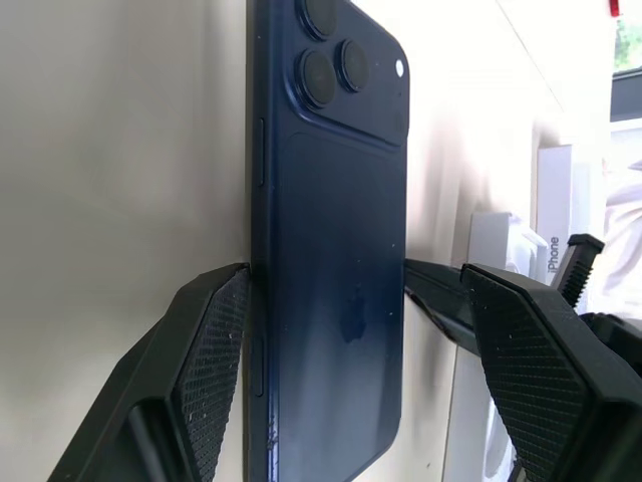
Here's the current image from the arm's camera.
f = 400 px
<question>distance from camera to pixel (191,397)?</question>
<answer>2.5 inches</answer>
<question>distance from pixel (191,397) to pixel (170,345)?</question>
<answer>0.4 inches</answer>
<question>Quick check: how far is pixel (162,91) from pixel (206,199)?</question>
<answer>1.1 inches</answer>
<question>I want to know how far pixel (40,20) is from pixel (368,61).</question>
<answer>3.6 inches</answer>
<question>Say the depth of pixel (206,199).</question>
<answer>3.9 inches</answer>
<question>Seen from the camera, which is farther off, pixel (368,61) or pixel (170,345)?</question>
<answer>pixel (368,61)</answer>
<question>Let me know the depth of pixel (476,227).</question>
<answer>8.9 inches</answer>
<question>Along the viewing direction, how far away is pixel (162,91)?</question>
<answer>3.6 inches</answer>
